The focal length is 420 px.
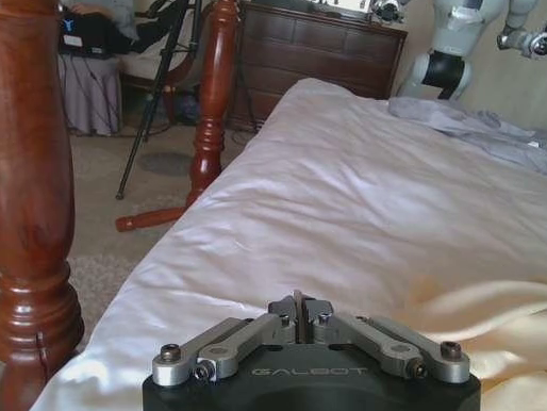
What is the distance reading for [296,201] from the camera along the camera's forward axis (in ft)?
1.929

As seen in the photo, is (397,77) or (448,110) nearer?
(448,110)

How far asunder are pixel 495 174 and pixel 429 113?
391 mm

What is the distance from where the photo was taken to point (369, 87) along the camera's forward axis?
9.998 feet

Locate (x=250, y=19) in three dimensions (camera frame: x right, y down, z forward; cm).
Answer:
(-15.9, -130.1, 294.8)

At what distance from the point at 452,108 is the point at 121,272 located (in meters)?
1.171

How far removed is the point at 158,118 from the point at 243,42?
0.827 m

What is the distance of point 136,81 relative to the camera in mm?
2968

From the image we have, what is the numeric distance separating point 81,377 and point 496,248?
53.6 cm

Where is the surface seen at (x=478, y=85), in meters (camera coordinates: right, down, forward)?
(1.649, -0.963, 3.365)

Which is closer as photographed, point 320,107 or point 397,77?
point 320,107

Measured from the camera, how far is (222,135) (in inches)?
53.70

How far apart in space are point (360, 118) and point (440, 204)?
1.906ft

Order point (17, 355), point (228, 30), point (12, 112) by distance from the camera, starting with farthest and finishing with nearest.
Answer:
point (228, 30) → point (17, 355) → point (12, 112)

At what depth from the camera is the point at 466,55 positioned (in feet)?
6.238

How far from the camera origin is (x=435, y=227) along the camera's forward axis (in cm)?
60.5

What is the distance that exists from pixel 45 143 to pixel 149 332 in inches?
9.05

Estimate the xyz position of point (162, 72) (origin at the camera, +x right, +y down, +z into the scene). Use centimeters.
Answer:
(-49.7, -59.3, 188.2)

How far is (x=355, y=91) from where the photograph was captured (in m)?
3.073

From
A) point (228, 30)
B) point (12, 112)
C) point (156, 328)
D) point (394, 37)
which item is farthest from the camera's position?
point (394, 37)

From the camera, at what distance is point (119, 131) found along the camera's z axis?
2.640 m

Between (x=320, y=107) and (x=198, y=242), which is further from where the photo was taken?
(x=320, y=107)

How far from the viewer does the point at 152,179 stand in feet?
6.884
